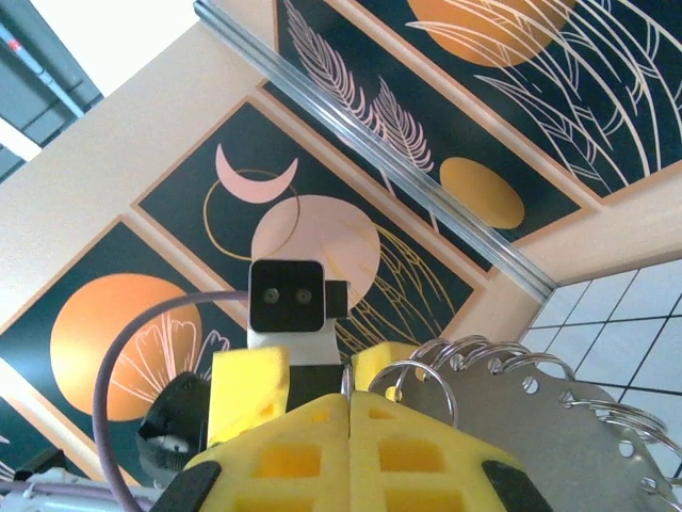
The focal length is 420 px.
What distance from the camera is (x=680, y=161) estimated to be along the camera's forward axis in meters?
0.464

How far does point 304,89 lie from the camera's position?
0.868 meters

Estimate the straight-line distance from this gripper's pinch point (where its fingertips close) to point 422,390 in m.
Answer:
0.056

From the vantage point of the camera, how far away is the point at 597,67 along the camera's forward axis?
44.6 centimetres

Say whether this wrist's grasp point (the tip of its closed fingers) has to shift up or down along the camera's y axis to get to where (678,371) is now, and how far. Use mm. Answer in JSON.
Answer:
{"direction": "down", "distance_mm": 76}

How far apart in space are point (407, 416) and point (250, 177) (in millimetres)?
813

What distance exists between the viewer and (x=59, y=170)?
0.799m

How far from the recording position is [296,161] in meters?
0.859

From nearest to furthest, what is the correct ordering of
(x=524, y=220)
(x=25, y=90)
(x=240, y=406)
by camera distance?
(x=240, y=406)
(x=524, y=220)
(x=25, y=90)

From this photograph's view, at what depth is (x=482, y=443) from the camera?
6.8 cm

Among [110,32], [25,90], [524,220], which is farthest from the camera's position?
[25,90]

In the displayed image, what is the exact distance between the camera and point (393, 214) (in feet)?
2.811

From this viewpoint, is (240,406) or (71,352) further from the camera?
(71,352)

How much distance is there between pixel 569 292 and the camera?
0.733 metres

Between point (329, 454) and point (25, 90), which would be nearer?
point (329, 454)

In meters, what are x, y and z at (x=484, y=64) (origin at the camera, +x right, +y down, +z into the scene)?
(0.186, -0.253, 0.541)

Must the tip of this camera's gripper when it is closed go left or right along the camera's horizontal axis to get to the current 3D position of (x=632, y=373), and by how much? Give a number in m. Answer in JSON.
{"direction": "right", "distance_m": 0.323}

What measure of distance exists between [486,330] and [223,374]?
761 mm

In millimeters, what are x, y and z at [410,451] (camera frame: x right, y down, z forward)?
(12, 32, 71)

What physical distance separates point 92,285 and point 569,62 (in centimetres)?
81.8

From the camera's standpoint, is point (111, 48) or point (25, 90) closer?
point (111, 48)

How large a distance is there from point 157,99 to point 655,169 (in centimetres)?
85.4

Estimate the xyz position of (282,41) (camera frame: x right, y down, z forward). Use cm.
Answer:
(-11.2, -42.5, 81.1)

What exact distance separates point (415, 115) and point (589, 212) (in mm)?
317

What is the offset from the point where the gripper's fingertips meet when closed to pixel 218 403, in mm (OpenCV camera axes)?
(-44, 14, 50)

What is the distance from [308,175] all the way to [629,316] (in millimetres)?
593

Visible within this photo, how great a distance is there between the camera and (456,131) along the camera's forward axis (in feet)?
2.236
